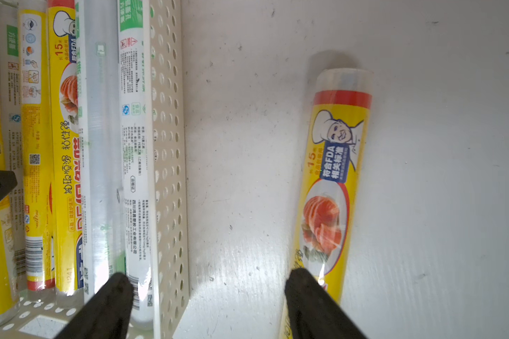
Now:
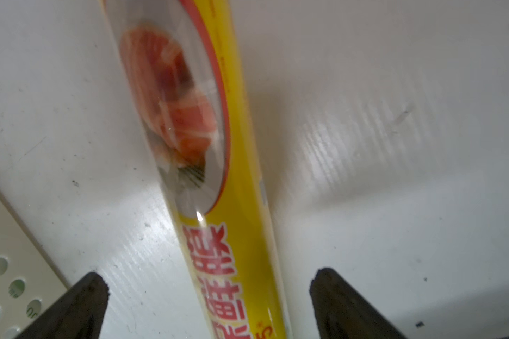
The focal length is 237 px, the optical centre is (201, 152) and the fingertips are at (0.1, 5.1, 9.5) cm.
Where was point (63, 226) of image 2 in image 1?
[208, 246]
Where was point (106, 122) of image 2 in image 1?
[264, 206]
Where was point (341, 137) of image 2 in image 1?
[385, 271]
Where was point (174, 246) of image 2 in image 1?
[267, 288]
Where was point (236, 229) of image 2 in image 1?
[329, 290]
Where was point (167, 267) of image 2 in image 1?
[256, 300]
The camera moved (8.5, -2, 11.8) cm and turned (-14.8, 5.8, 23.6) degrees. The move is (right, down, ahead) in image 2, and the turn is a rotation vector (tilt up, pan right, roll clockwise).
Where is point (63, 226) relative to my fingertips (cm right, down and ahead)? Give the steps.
Same point in image 1: (208, 246)
Lens distortion: small
Without the rotation = (208, 246) rotated by (14.8, -5.8, -23.6) degrees = (208, 177)
Parallax in x = 208 - 63 = 145 px
Pixels from centre = 208 - 201 = 7 px
Depth = (focal length * move right - pixels from centre * move ahead) / parallax = (237 * 8.5 - 7 * 11.8) / 145 = (2014.5 - 82.6) / 145 = 1931.9 / 145 = 13.3 cm
Right of the camera ≈ -7.8 cm
Down from the camera ≈ 3.9 cm
From the fingertips = (right, down, depth) - fingertips = (-7.8, 3.9, 13.3) - (0.1, 5.1, 9.5) = (-7.9, -1.2, 3.8) cm
Would the fingertips close on that exact spot? no
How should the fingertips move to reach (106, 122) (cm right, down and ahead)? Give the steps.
Same point in image 1: (264, 206)
Lens distortion: small
Without the rotation = (264, 206) rotated by (14.8, -5.8, -23.6) degrees = (242, 121)
Parallax in x = 242 - 106 = 136 px
Pixels from centre = 242 - 201 = 41 px
Depth = (focal length * move right - pixels from centre * move ahead) / parallax = (237 * 8.5 - 41 * 11.8) / 136 = (2014.5 - 483.8) / 136 = 1530.7 / 136 = 11.3 cm
Right of the camera = (x - centre x) * depth / focal length = (106 - 201) * 11.3 / 237 = -4.5 cm
Down from the camera = (y - centre y) * depth / focal length = (122 - 152) * 11.3 / 237 = -1.4 cm
From the fingertips = (right, down, depth) - fingertips = (-4.5, -1.4, 11.3) - (0.1, 5.1, 9.5) = (-4.6, -6.5, 1.8) cm
Would the fingertips close on that exact spot? no
